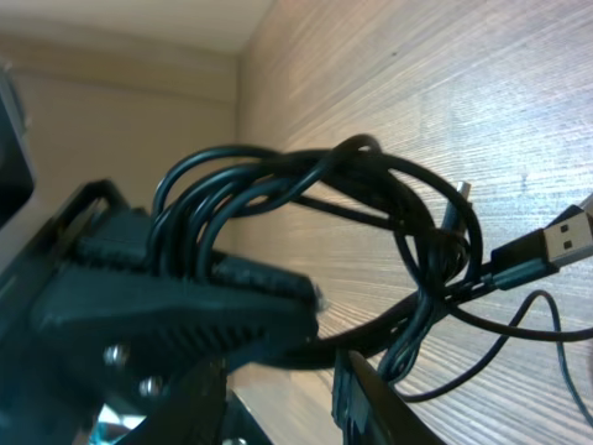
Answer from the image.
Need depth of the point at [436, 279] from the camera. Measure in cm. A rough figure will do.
13 cm
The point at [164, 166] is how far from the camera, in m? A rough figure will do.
0.89 m
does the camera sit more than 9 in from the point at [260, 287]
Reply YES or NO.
NO
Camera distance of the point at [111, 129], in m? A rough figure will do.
0.85 m
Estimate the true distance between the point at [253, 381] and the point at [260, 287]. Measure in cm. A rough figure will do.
75 cm
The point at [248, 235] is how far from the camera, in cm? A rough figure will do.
85 cm
